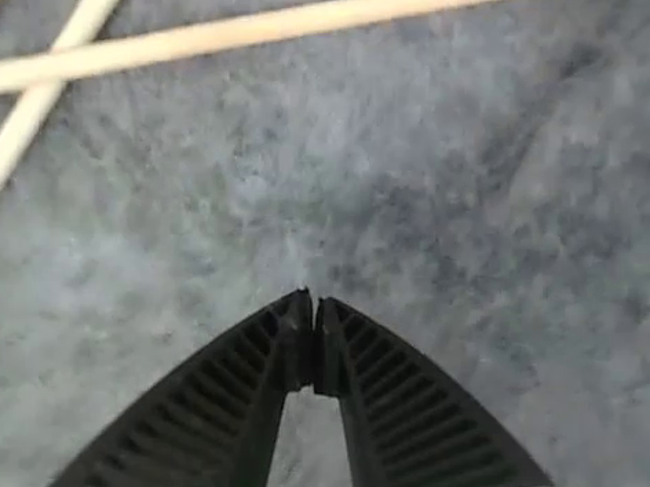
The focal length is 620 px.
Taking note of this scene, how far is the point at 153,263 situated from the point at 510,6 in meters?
0.09

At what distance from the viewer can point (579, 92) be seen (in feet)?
0.44

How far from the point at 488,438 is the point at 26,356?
101mm

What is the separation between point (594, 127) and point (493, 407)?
0.07 meters

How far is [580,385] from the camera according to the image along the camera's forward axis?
0.479 ft

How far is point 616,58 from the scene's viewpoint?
13.2 centimetres

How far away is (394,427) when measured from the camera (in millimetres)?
94

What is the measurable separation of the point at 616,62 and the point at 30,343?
0.14 metres

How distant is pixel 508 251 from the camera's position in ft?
0.46

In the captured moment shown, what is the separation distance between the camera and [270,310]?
11.9cm

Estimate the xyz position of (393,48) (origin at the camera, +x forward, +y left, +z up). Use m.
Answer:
(0.131, -0.015, 0.042)

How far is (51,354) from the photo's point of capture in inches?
5.52

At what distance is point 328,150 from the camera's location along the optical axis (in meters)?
0.13

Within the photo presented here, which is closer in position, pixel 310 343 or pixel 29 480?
pixel 310 343

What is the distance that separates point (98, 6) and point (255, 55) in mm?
32

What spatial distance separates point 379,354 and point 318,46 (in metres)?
0.07

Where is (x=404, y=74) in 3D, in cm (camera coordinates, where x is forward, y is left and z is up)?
(13.2, -1.7, 3.6)

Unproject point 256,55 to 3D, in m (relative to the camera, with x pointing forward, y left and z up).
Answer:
(0.130, 0.014, 0.040)

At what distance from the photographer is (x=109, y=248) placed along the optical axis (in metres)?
0.14
